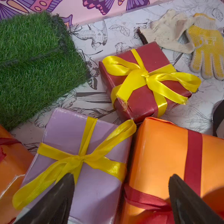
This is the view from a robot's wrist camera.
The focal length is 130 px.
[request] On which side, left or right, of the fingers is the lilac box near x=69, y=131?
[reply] left
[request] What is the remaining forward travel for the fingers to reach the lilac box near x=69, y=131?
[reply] 9.4 centimeters
